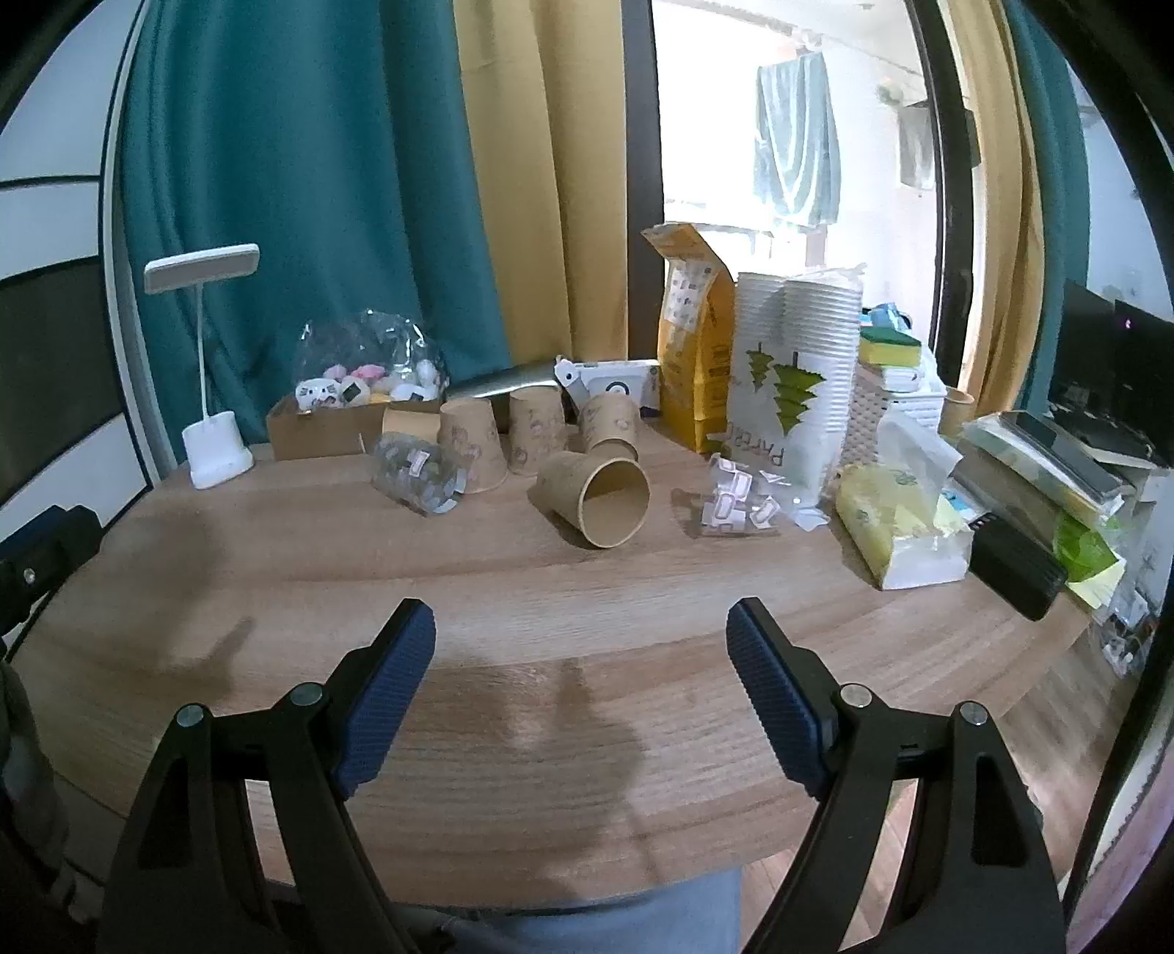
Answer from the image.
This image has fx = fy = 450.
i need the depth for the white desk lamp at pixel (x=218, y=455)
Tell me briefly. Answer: The camera sees the white desk lamp at pixel (x=218, y=455) at a depth of 49.3cm.
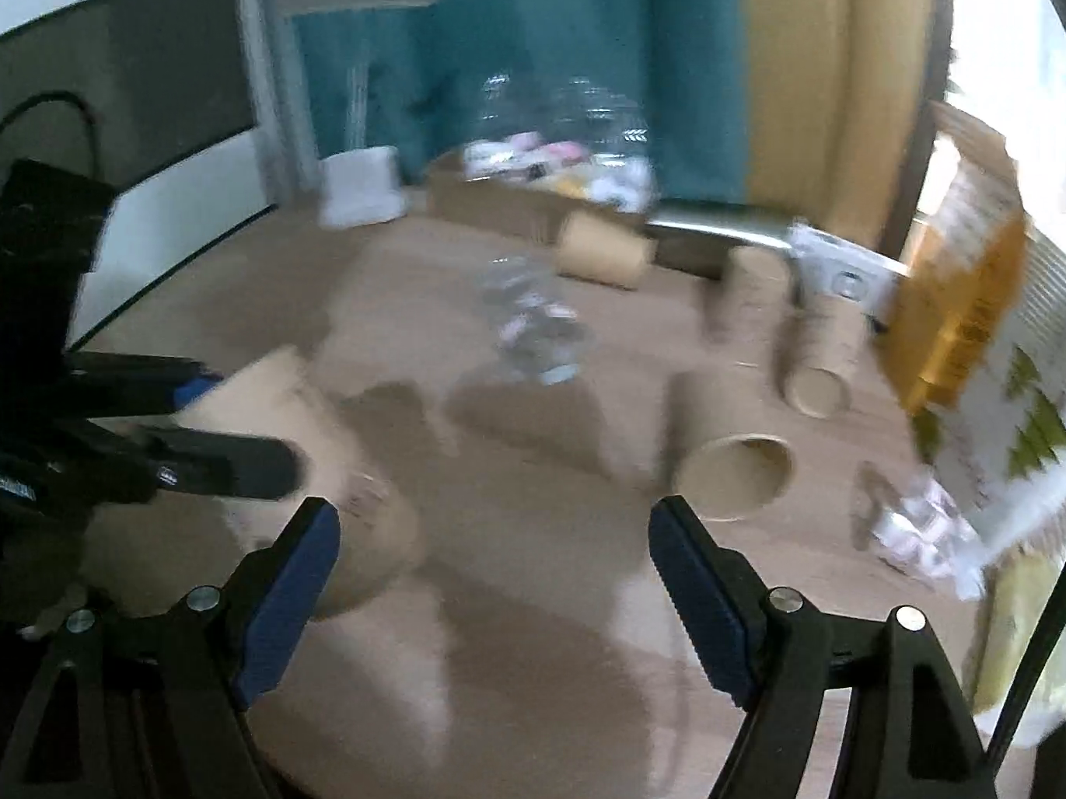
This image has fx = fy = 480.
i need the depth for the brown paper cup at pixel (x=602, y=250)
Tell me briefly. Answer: The camera sees the brown paper cup at pixel (x=602, y=250) at a depth of 41.8cm.
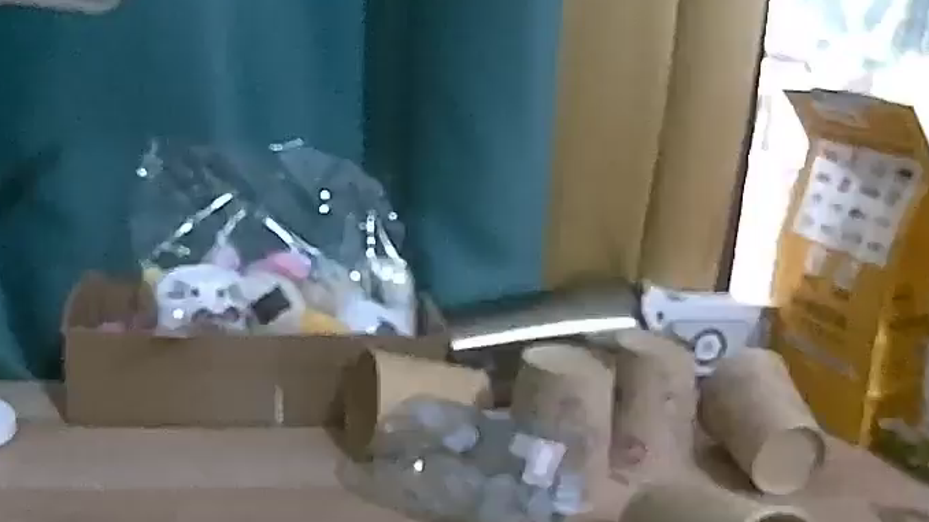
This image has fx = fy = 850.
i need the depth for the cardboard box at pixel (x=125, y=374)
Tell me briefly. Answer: The camera sees the cardboard box at pixel (x=125, y=374) at a depth of 48.6cm.
